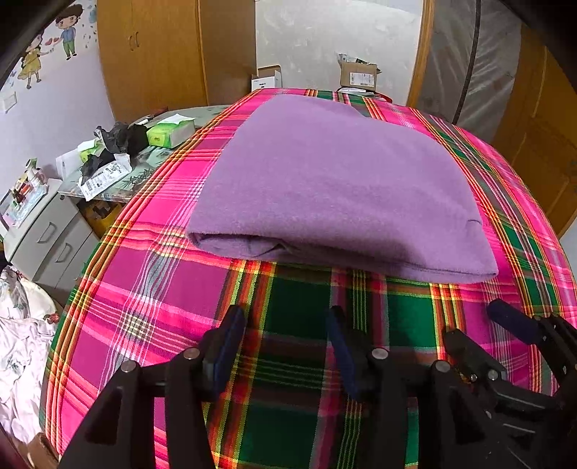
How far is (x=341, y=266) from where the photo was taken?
0.483 feet

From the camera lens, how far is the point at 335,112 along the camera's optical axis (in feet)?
0.62

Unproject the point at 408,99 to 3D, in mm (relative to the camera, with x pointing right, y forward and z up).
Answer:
(715, 918, 901)

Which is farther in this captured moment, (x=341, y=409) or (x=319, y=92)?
(x=319, y=92)

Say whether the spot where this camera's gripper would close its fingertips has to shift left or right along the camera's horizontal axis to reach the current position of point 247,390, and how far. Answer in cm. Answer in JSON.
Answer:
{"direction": "left", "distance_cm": 2.0}

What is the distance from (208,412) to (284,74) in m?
1.53

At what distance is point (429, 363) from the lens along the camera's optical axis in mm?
105

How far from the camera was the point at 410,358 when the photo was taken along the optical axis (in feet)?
0.36

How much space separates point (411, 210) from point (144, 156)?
664 millimetres

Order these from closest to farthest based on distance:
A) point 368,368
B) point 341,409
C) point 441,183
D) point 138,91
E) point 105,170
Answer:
point 368,368 < point 341,409 < point 441,183 < point 105,170 < point 138,91

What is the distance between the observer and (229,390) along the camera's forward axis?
101 millimetres

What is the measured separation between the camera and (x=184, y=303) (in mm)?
129

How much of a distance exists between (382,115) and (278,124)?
1.061 feet

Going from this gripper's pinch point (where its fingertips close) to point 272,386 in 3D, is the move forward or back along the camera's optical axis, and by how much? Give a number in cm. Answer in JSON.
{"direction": "back", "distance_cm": 2.7}

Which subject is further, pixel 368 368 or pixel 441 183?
pixel 441 183

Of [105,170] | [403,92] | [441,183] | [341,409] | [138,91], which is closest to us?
[341,409]

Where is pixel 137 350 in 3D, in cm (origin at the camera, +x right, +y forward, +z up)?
(-9.5, 10.8, -6.2)

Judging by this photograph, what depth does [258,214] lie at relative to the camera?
118mm

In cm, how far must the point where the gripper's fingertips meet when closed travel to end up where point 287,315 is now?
0.4

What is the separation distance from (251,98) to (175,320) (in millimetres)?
478

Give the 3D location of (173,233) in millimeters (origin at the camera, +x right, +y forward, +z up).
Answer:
(-91, 163, 16)

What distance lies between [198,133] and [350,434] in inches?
14.98

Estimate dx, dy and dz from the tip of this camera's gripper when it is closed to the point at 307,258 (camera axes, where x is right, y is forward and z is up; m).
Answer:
(0.014, 0.012, 0.032)

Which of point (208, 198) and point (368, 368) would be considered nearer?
point (368, 368)

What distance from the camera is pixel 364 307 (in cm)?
13.1

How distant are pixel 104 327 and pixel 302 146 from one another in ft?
0.64

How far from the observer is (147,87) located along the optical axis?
731 millimetres
